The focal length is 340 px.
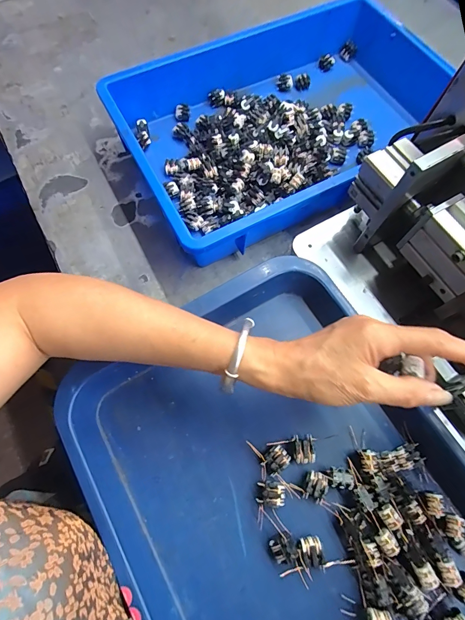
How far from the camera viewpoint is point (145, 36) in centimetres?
56.2

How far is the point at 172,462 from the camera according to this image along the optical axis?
32.1cm

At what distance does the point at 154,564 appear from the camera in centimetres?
29.1

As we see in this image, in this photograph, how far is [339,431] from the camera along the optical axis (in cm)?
33.6

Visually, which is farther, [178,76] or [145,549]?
[178,76]

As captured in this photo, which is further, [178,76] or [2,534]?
[178,76]

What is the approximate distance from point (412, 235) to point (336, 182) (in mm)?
106

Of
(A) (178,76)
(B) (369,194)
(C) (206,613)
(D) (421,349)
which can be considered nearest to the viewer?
(D) (421,349)

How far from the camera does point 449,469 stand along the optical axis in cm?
34.0

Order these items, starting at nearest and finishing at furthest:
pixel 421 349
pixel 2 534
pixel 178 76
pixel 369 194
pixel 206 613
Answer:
pixel 2 534, pixel 421 349, pixel 206 613, pixel 369 194, pixel 178 76

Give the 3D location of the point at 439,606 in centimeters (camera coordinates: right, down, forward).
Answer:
(16.9, 24.1, 28.6)

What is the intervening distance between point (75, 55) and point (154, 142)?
0.247 m

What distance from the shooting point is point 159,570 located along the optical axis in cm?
29.0

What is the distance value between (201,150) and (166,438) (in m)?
0.362

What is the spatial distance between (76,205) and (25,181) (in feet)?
0.290

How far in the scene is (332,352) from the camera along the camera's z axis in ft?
0.774

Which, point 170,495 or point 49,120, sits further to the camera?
point 49,120

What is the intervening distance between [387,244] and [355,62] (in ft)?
1.180

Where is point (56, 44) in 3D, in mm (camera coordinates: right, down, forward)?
(-302, -455, 574)

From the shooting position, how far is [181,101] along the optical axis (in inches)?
19.63

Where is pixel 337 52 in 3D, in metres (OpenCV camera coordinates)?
(0.169, -0.413, 0.546)

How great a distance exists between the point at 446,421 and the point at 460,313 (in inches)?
4.10

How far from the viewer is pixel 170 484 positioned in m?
0.314
